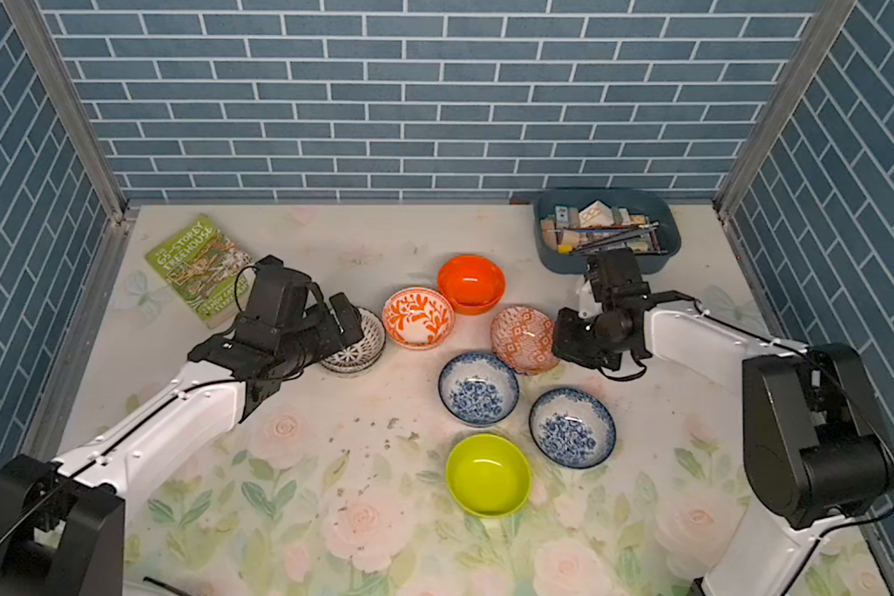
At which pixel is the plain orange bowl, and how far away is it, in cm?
(470, 284), 108.6 cm
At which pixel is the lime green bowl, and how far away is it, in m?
(491, 476), 0.893 m
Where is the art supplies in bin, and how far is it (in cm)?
(597, 227), 116.7 cm
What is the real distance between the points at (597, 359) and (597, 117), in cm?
47.0
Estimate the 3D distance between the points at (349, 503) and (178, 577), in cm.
23.3
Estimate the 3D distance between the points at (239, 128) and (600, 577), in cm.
89.3
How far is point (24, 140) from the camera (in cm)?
97.4
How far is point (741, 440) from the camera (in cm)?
54.9
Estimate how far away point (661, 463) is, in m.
0.912
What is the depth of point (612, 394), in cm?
97.4
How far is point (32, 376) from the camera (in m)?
0.994
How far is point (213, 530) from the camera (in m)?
0.849
